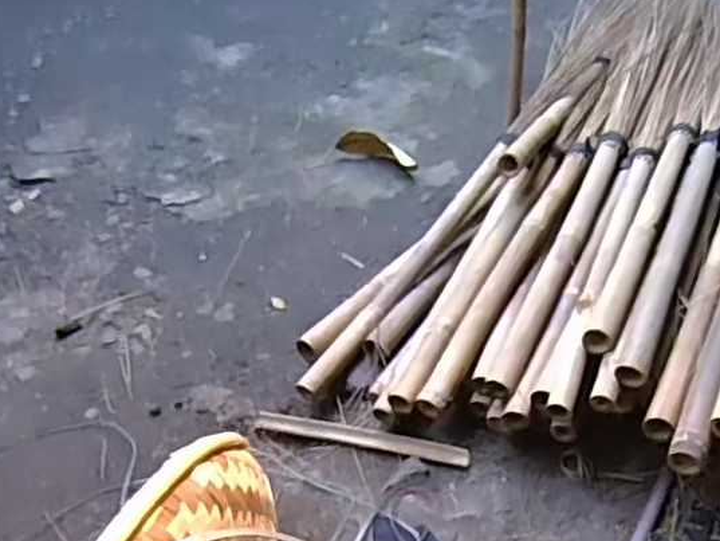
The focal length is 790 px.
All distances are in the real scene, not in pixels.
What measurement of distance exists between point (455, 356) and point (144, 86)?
3.471 ft

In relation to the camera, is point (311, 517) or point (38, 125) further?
point (38, 125)

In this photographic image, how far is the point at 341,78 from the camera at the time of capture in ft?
6.070

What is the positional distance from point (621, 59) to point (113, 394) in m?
1.063

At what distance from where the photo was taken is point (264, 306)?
1.289m

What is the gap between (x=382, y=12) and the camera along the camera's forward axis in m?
2.086

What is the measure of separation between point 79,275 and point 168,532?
3.403 ft

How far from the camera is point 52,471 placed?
3.467 ft

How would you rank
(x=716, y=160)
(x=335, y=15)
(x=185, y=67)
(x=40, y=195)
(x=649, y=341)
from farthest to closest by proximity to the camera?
(x=335, y=15) → (x=185, y=67) → (x=40, y=195) → (x=716, y=160) → (x=649, y=341)

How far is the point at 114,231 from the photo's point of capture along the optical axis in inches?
57.05

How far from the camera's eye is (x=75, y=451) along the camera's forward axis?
1.082 metres

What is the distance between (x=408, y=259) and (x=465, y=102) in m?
0.670

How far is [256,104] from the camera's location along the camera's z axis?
175.4cm

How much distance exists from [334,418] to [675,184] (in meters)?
0.615

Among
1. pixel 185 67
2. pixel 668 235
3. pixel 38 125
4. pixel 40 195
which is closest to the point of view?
pixel 668 235

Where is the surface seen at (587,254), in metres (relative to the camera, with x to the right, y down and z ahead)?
(0.332, -0.023, 1.108)

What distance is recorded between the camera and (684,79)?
1.352m

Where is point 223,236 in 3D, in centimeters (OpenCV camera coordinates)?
(-22.6, -5.3, 142.9)

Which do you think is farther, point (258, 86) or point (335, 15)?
point (335, 15)

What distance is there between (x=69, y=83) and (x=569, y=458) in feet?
4.307

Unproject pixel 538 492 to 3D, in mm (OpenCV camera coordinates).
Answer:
(234, 288, 981)

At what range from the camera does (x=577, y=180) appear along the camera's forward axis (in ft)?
4.084

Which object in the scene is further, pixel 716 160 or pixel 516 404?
pixel 716 160
